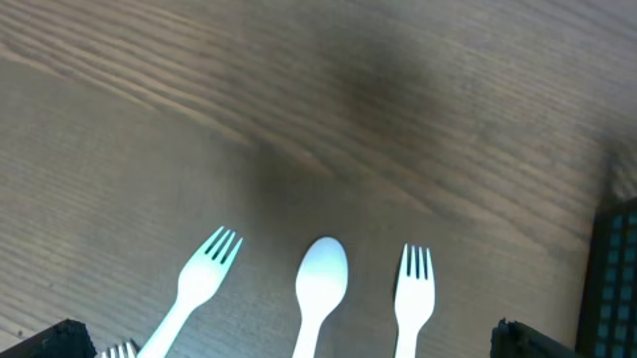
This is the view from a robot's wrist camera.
Operator: If the white spoon at (x=324, y=270) were shoved sideways into the fork at (x=206, y=267), which side of the white spoon at (x=324, y=270) would take the hit, right or left, as the camera sees it? Return JSON.
Robot: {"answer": "left"}
Operator: Scanning the photo from the right edge inward, does the fork at (x=206, y=267) show up later than the white spoon at (x=324, y=270)? Return JSON.
Robot: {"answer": "yes"}
